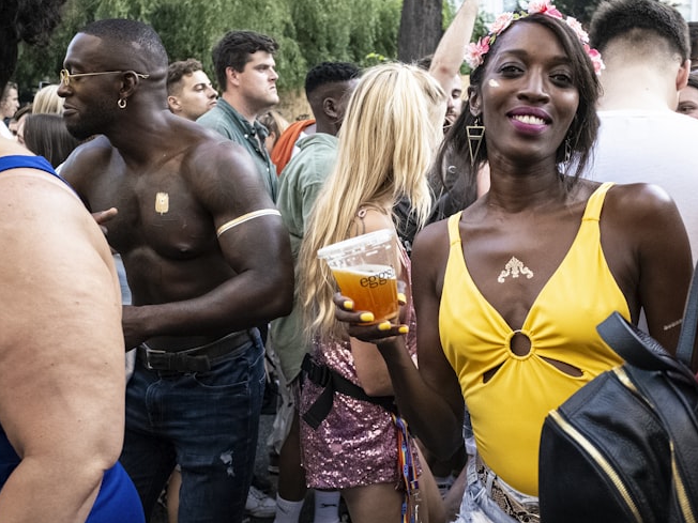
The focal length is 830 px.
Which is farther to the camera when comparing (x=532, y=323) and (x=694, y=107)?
(x=694, y=107)

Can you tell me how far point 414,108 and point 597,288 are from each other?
56.1 inches

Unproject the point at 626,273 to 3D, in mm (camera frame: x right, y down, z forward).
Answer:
(697, 29, 2067)

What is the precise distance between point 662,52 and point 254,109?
12.2 feet

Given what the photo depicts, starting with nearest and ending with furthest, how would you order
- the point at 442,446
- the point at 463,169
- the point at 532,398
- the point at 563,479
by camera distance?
the point at 563,479, the point at 532,398, the point at 442,446, the point at 463,169

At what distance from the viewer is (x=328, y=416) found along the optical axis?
3241 millimetres

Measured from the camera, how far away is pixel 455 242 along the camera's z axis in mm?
2326

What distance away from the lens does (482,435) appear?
2.19 metres

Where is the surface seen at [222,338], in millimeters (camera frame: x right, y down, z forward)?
(-471, 286, 3112)

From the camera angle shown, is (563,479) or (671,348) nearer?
(563,479)

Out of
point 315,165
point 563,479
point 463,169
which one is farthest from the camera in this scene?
point 315,165

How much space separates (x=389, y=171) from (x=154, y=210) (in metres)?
0.88

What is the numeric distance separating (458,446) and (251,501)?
2553 mm

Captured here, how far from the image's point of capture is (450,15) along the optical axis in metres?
22.1

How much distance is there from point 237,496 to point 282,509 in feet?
4.05

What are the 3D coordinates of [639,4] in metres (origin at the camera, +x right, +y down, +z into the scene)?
(1.11, -0.98, 3.11)

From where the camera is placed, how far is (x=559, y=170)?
2481 millimetres

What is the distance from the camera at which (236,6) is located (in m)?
17.1

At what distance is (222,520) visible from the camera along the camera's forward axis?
9.81 ft

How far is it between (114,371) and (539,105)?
143 centimetres

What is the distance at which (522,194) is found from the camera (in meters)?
2.35

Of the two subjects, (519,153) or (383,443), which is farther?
(383,443)

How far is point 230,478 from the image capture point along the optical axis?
301 centimetres
